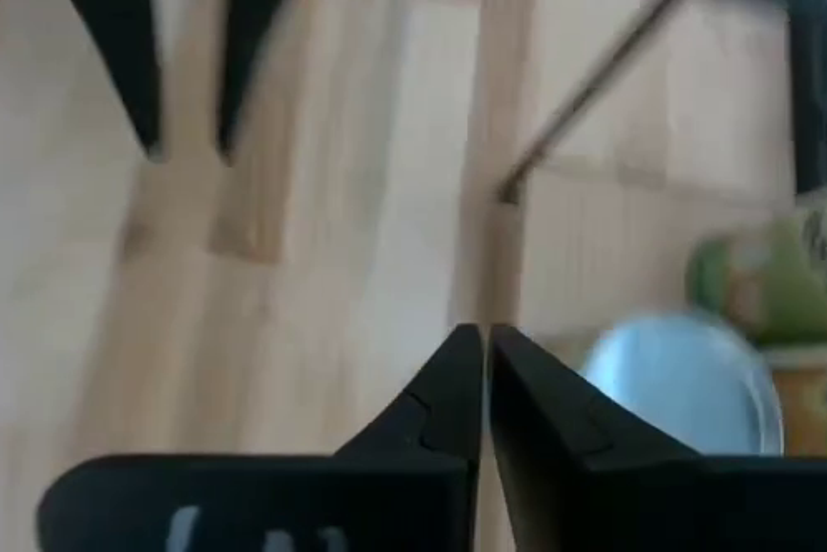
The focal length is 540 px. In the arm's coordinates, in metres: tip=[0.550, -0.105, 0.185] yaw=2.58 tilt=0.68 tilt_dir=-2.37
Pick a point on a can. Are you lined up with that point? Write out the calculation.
Can: at (819, 277)
Spot straight below the gripper: (389, 395)
Gap right in the image ≈ 0.145 m
Gap up in the image ≈ 0.038 m
Image right, in the arm's axes = (cos(yaw), sin(yaw)) = (cos(2.58), sin(2.58)) = (-0.846, 0.533)
Image up, in the arm's axes = (-sin(yaw), cos(yaw)) = (-0.533, -0.846)
Move = gap right · image right + gap up · image up = 0.145 · (-0.846, 0.533) + 0.038 · (-0.533, -0.846) = (-0.143, 0.045) m
Goal = tip + move = (0.550, -0.105) + (-0.143, 0.045) = (0.407, -0.060) m
Distance to move = √((-0.143)² + 0.045²) = 0.150 m
Lined up (within 0.02 m)? 0.150 ≥ 0.02, so no
